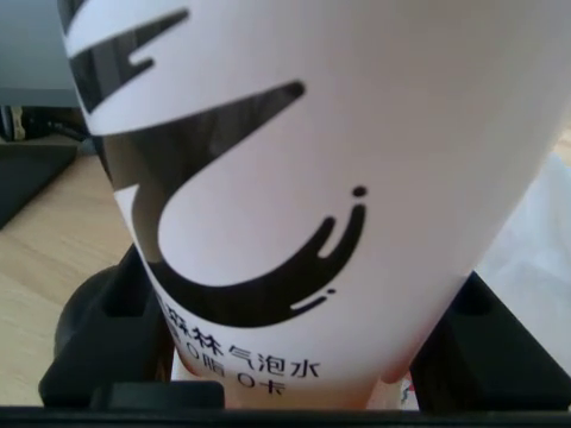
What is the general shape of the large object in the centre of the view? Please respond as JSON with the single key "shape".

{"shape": "cylindrical"}

How far are the surface at <6, 196> and the bottle at <339, 178> from each other, in inches? Leave out the unit.

18.7

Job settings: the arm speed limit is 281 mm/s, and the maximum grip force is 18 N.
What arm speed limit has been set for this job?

The arm speed limit for this job is 281 mm/s.

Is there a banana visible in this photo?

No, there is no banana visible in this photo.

Which is closer to where the photo was taken from, the surface at <6, 196> or the surface at <332, 145>?

surface at <332, 145>

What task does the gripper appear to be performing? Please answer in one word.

Grasping

